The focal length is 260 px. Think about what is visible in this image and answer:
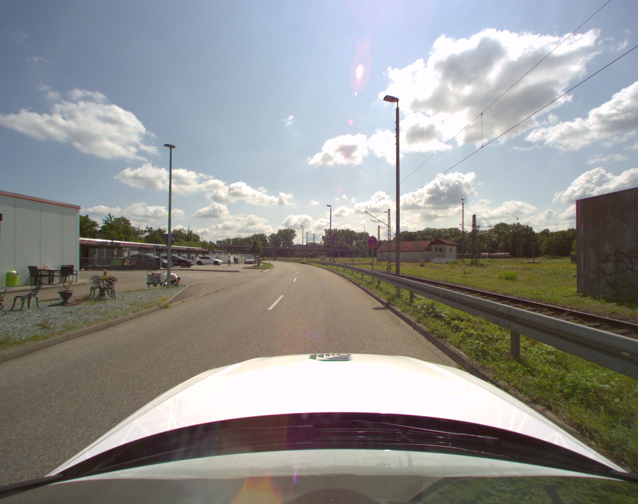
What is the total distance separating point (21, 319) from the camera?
6.52 metres

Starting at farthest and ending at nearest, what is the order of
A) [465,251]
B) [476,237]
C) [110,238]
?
1. [110,238]
2. [465,251]
3. [476,237]

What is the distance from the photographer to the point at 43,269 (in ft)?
46.0

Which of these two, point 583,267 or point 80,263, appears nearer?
point 583,267

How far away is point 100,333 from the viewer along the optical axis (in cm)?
583

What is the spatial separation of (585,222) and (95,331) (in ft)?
55.4

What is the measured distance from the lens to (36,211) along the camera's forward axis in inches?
542

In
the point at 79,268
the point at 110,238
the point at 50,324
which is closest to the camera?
the point at 50,324

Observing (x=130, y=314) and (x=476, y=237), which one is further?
(x=476, y=237)

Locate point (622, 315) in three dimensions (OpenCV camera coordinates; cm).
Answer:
(864, 177, 700)

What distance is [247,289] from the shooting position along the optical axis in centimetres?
1339

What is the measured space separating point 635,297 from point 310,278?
16029 mm

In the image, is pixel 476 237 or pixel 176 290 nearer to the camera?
pixel 176 290

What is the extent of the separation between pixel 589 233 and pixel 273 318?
510 inches

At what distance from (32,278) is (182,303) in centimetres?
1034

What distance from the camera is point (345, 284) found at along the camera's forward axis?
14280 millimetres

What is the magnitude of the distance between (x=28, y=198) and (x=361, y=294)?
672 inches

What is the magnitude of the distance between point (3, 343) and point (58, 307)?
146 inches

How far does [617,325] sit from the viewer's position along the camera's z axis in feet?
19.4

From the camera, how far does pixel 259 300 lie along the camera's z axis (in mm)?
9723

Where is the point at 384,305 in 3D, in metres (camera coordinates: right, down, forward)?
(2.02, 1.62, 7.82)

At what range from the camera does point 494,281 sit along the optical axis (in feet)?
51.9

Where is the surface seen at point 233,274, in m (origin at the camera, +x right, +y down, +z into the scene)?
(-8.09, 2.16, 24.84)
